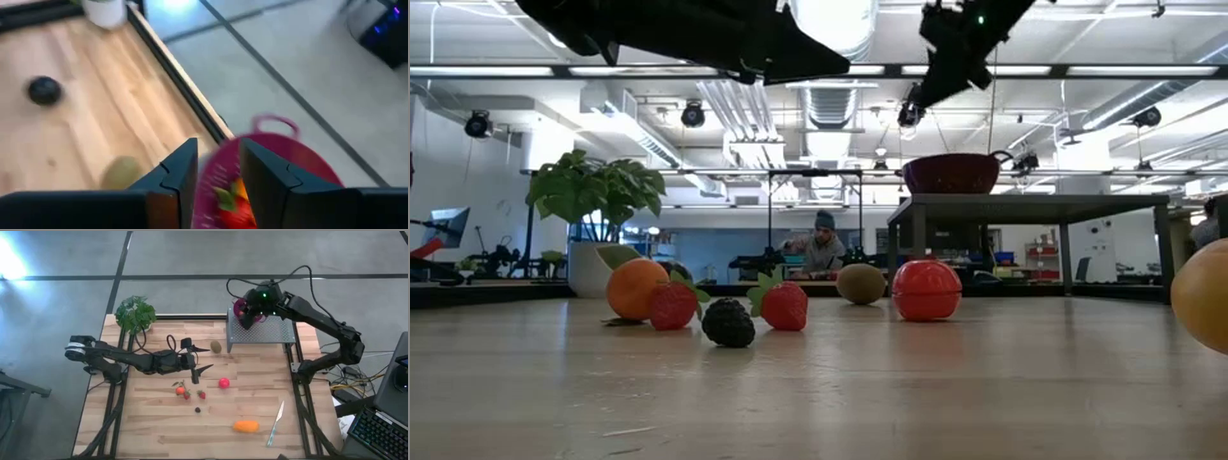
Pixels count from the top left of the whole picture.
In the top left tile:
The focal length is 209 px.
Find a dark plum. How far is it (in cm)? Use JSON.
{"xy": [44, 90], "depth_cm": 38.4}
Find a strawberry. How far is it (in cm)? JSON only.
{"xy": [227, 198], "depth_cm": 20.8}
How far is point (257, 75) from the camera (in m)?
1.707
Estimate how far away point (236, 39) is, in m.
1.889
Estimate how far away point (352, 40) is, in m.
2.151
